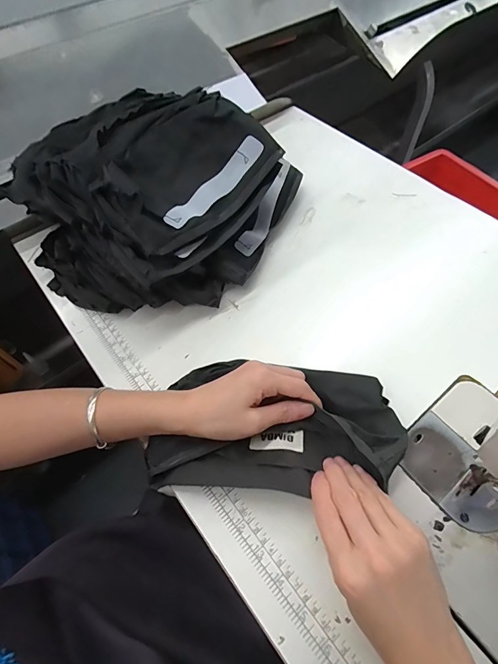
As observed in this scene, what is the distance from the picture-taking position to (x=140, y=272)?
1.176 feet

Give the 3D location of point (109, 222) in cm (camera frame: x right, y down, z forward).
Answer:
(-13.9, -10.9, 36.3)

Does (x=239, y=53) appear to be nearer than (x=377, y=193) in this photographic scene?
No

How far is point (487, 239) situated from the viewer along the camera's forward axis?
47.4cm

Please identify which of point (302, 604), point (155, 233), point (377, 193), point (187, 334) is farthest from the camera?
point (377, 193)

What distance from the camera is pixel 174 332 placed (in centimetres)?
41.8

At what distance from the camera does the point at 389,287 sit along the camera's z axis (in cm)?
46.4

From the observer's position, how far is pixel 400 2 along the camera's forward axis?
3.342ft

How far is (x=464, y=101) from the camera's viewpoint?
1731mm

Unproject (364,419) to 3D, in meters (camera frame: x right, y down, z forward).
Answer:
(0.102, 0.076, 0.326)

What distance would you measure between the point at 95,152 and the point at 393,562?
470 millimetres

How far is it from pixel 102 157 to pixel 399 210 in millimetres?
394

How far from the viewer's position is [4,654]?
246 millimetres

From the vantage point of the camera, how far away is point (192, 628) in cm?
38.5

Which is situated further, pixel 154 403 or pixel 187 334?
pixel 187 334

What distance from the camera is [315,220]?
0.510 m

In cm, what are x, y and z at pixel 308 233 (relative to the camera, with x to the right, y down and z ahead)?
(8.1, -13.5, 49.7)

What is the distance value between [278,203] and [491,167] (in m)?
1.859

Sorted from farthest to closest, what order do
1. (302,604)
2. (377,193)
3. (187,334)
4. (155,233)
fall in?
(377,193) → (187,334) → (155,233) → (302,604)

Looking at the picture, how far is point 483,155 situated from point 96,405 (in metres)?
2.186

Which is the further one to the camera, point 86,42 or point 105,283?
point 86,42

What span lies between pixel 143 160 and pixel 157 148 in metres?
0.026

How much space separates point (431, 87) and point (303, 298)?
3.597 feet
